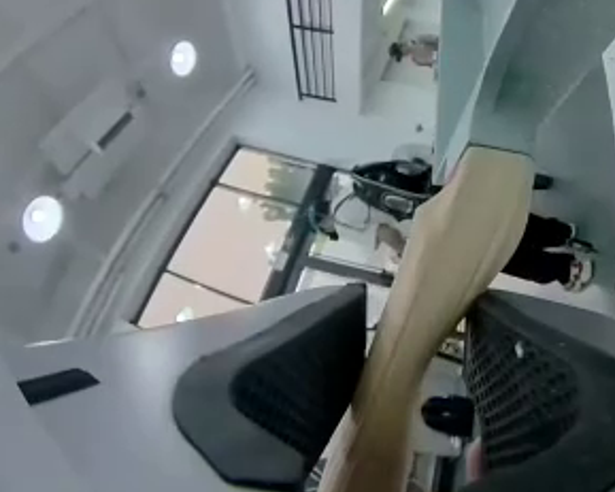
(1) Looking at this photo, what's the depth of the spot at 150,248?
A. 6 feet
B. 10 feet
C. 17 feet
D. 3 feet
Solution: C.
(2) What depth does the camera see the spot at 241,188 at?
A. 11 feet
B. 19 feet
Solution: B.
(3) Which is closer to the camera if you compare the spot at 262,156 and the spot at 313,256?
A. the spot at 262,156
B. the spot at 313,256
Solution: B.
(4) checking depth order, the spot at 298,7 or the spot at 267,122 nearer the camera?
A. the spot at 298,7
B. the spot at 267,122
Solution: A.
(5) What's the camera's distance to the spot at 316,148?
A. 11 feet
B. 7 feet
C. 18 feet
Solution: C.
